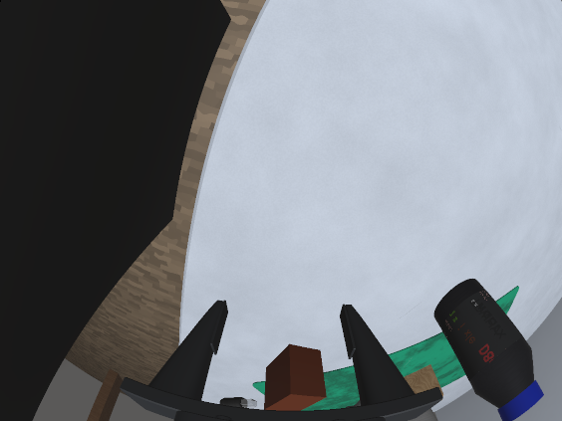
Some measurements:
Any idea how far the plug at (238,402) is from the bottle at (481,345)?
Roughly 24.1 cm.

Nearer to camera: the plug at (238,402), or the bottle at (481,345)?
Should be the bottle.

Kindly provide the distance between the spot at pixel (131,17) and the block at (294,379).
Estimated: 51.2 cm.

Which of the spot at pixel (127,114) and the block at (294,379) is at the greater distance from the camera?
The spot at pixel (127,114).

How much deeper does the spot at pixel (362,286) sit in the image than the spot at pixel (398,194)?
2.2 cm farther.

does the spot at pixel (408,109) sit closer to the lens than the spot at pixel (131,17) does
Yes

